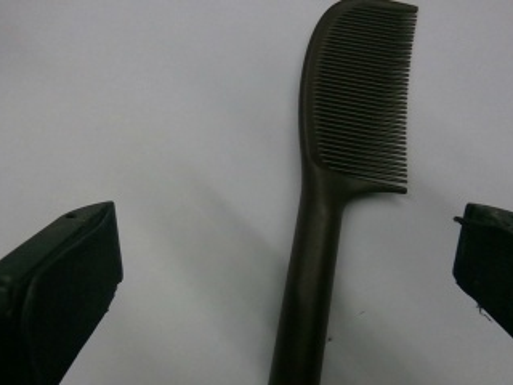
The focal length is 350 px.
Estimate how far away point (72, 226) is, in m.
0.072
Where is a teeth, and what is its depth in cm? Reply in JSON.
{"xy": [361, 69], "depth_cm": 16.6}
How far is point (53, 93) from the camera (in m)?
0.187
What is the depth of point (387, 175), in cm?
15.4
